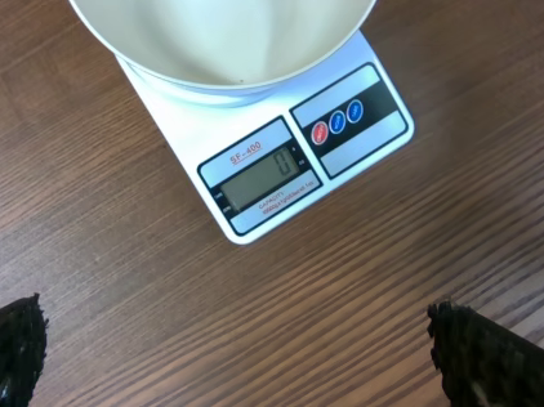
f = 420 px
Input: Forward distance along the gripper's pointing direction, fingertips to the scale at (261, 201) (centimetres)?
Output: 17.3
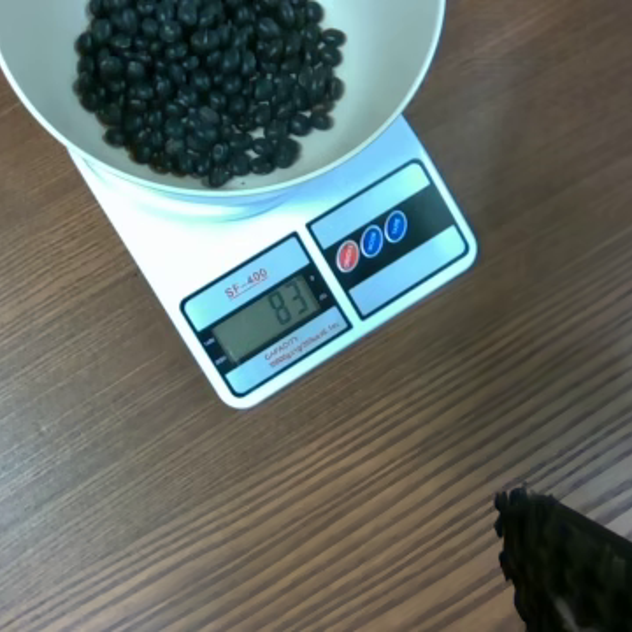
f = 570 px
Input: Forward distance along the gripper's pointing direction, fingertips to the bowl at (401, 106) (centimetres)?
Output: 14.4
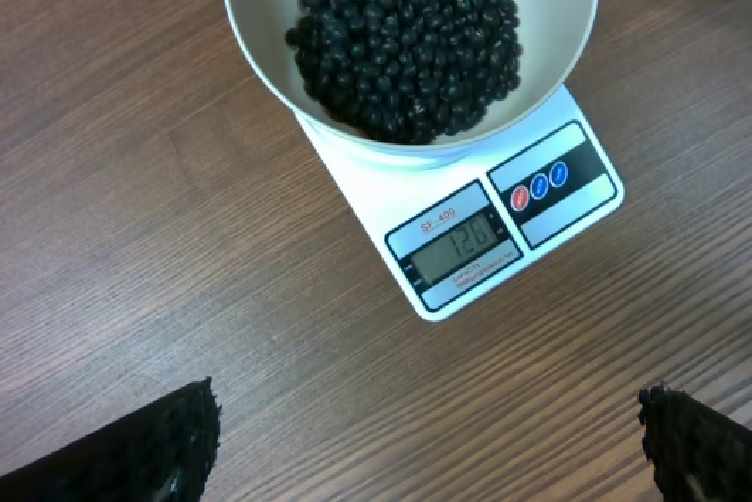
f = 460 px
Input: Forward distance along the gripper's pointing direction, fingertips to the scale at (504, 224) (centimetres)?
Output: 18.9
